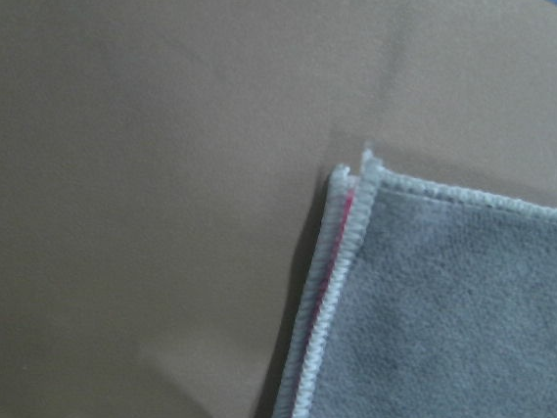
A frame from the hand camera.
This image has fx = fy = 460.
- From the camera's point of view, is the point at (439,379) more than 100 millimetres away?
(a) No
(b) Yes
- b
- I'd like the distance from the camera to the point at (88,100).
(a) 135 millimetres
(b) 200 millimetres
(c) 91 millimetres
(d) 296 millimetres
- a
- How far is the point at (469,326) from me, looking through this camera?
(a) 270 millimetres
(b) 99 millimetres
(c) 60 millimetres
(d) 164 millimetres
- d
